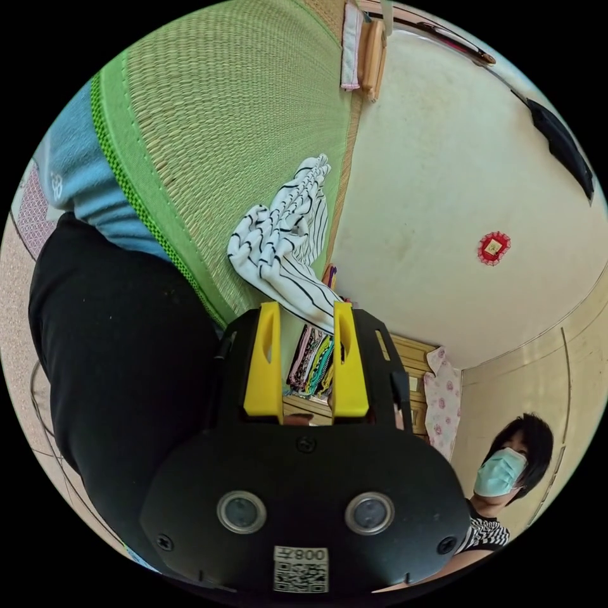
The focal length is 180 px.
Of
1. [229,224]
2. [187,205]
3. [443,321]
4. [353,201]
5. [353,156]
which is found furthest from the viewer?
[443,321]

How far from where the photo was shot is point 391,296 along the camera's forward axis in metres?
2.11

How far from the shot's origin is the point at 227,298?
0.22m

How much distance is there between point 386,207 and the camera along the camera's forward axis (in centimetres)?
124.1

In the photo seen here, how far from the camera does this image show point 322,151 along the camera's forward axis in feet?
1.42

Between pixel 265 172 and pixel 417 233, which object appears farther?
pixel 417 233

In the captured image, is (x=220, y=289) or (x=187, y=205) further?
(x=220, y=289)

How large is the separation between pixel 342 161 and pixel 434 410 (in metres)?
3.09

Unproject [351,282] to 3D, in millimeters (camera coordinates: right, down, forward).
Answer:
(573, -327, 2153)

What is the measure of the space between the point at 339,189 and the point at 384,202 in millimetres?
525

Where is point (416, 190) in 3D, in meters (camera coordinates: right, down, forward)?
(0.847, -0.906, 1.023)

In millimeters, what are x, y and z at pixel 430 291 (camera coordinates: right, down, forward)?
(1464, -212, 1788)

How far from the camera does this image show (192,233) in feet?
0.41

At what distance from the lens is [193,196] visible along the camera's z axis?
0.11 m

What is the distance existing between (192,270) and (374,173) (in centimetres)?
146.8

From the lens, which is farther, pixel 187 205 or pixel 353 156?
pixel 353 156

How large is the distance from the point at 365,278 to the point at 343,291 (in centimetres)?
39.6

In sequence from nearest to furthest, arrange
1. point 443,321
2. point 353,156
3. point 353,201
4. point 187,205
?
point 187,205
point 353,156
point 353,201
point 443,321

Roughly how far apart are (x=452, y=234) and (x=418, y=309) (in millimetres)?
1164

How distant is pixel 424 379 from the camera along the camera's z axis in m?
2.26

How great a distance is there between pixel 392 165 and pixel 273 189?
1.26 meters

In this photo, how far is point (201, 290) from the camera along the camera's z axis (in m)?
0.16

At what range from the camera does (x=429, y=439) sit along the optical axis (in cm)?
169.8
